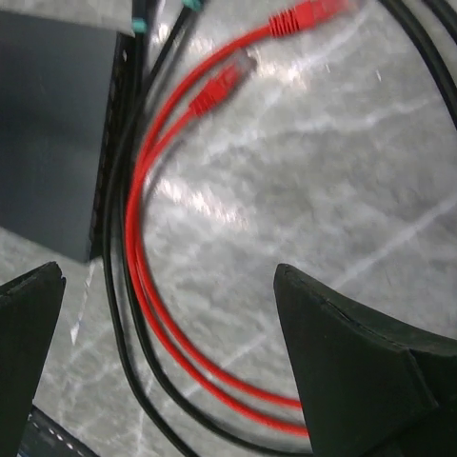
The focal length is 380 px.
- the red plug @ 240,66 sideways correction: 39 mm right
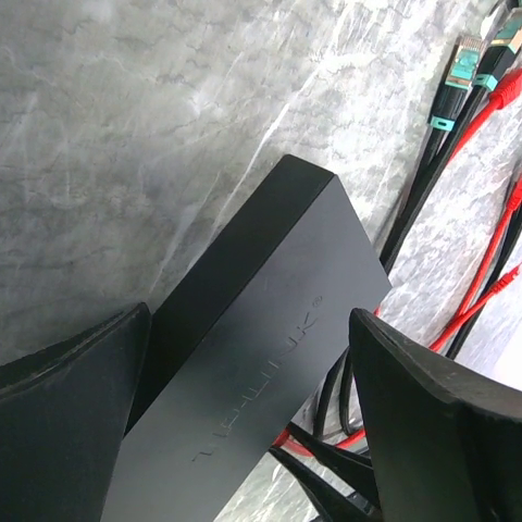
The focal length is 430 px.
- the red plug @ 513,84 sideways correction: 155 mm right
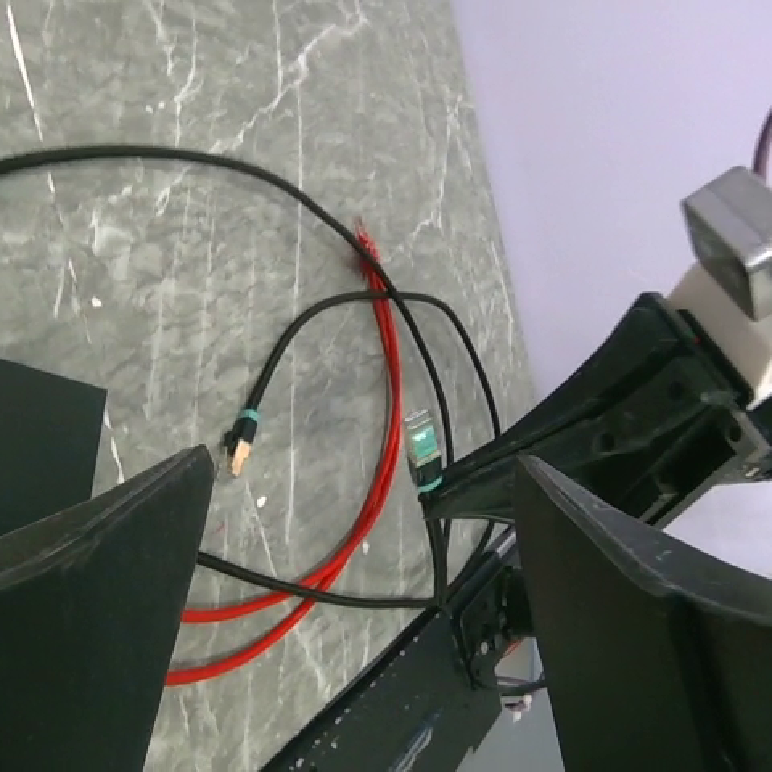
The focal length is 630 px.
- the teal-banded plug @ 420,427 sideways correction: 19 mm right
